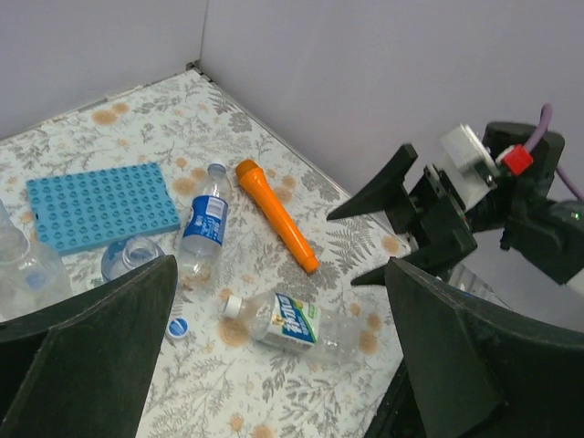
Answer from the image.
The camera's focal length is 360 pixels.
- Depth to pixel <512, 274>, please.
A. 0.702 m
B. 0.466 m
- A
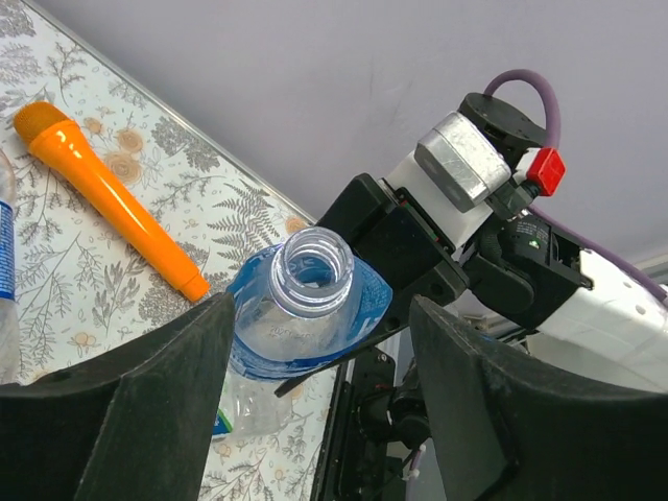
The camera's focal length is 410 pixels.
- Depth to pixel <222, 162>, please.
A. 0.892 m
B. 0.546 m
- B
